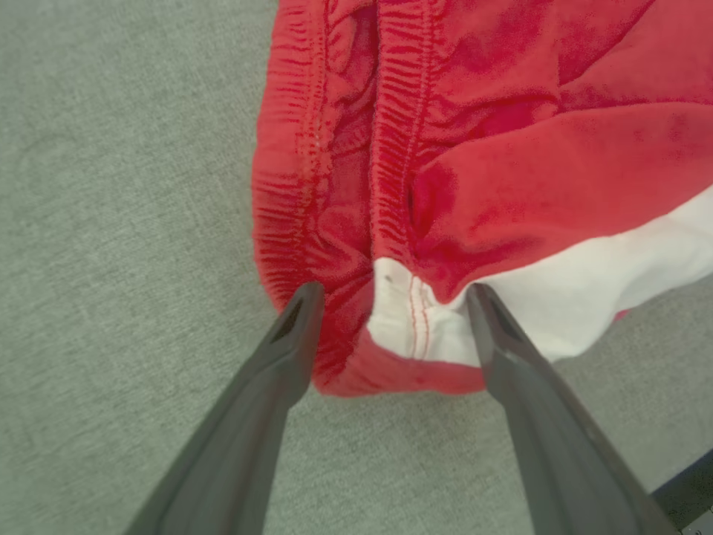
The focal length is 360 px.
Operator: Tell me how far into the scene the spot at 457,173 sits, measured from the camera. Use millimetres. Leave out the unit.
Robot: 115
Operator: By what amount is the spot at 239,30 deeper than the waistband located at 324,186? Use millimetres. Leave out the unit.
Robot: 24
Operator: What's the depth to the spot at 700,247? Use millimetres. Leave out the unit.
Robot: 115
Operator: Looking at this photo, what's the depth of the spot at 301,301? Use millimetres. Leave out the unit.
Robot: 99
